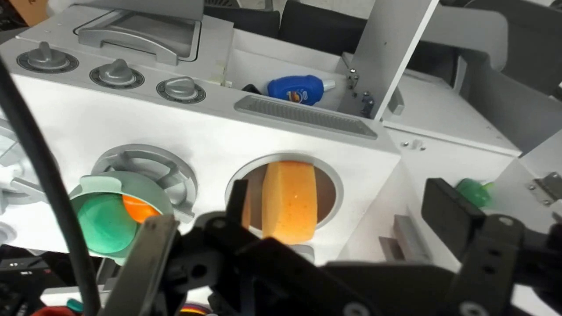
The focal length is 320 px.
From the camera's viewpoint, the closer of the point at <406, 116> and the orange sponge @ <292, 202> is the orange sponge @ <292, 202>.
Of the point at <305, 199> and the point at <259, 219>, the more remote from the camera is the point at <259, 219>.
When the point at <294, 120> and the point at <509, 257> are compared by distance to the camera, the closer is the point at <509, 257>.
